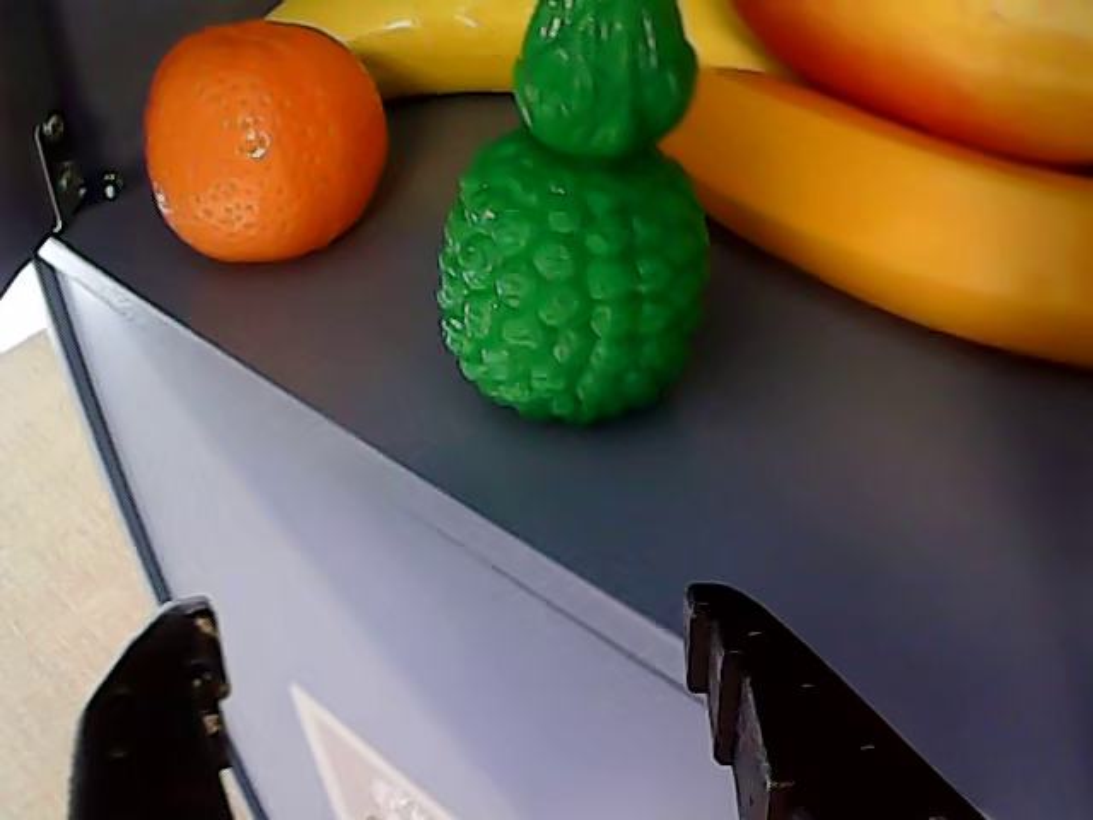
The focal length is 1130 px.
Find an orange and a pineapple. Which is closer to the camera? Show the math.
Orange: pixel (265, 139), depth ≈ 20.9 cm
Pineapple: pixel (579, 282), depth ≈ 15.7 cm
Comparison: 15.7 < 20.9
Answer: pineapple
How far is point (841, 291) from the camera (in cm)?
20.4
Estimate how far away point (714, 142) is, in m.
0.204
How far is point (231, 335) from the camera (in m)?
0.214
